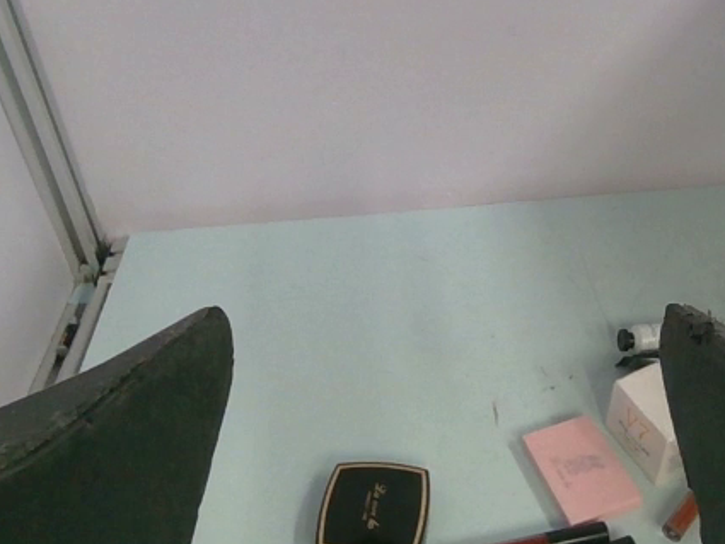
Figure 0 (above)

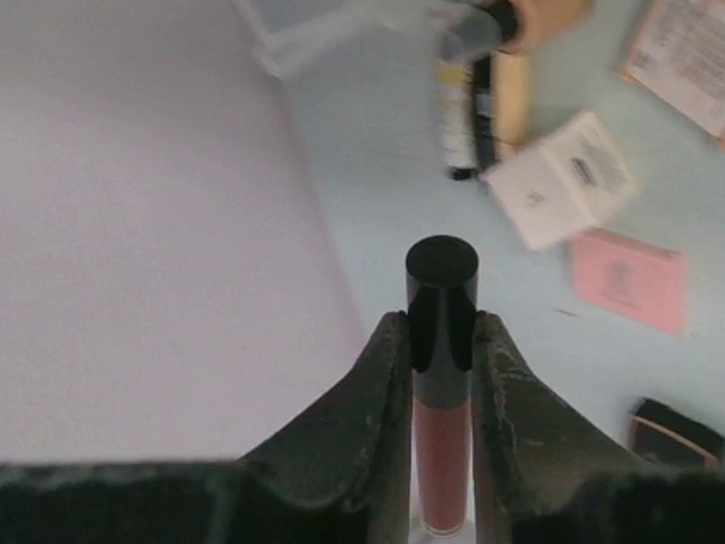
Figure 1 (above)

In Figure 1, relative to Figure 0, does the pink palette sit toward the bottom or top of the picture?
Top

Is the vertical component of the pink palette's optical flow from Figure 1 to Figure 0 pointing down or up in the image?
Down

